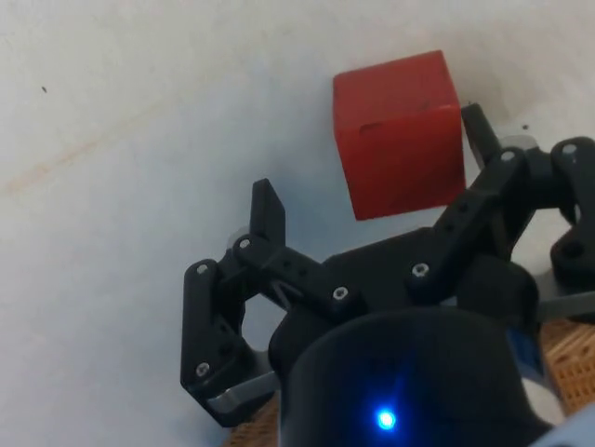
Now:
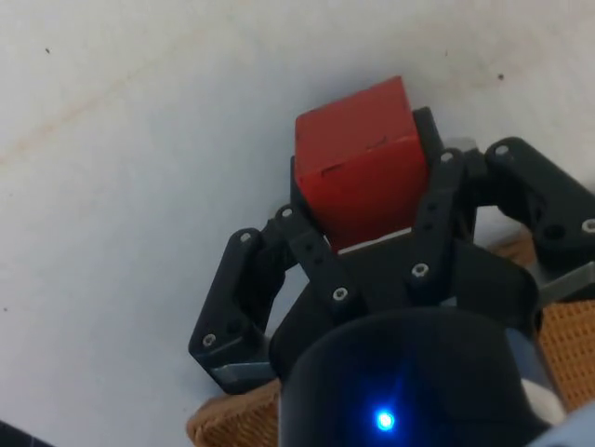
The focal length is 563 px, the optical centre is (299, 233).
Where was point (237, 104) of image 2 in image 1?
[245, 149]
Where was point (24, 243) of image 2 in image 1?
[12, 287]
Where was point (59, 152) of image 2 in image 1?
[53, 194]
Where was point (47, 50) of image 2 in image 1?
[44, 89]
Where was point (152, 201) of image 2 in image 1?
[151, 245]
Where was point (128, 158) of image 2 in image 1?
[127, 202]
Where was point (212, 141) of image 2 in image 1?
[217, 185]
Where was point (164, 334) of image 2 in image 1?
[157, 380]
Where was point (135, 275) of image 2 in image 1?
[129, 320]
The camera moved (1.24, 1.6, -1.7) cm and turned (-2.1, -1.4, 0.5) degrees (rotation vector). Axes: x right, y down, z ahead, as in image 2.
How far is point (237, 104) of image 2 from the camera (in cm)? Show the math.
In image 1: (245, 149)
Lens distortion: small
With the camera's turn undone = (245, 149) rotated by (2.1, 1.4, -0.5) degrees = (258, 128)
Disparity in y = 128 - 104 = 24 px
Pixels from centre = 128 - 233 = -105 px
Depth = (focal length * move down - pixels from centre * move ahead) / disparity = (563 * 1.6 - (-105) * (-1.7)) / 24 = (900.8 - 178.5) / 24 = 722.3 / 24 = 30.1 cm
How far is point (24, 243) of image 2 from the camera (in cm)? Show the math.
In image 1: (12, 287)
Lens distortion: small
With the camera's turn undone = (12, 287) rotated by (2.1, 1.4, -0.5) degrees = (30, 268)
Disparity in y = 268 - 243 = 25 px
Pixels from centre = 268 - 233 = 35 px
Depth = (focal length * move down - pixels from centre * move ahead) / disparity = (563 * 1.6 - 35 * (-1.7)) / 25 = (900.8 - (-59.5)) / 25 = 960.3 / 25 = 38.4 cm
